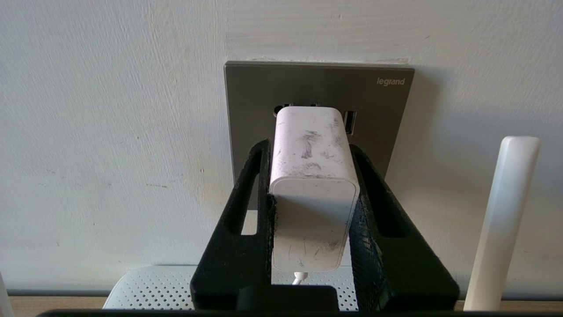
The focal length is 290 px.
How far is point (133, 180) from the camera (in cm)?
17.5
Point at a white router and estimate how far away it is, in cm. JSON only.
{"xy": [150, 286], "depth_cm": 20.2}
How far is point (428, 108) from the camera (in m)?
0.150
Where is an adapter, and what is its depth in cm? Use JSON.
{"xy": [312, 185], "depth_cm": 9.4}
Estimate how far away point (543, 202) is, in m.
0.189
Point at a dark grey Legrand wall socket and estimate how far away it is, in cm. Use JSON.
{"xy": [373, 101], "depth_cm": 13.9}
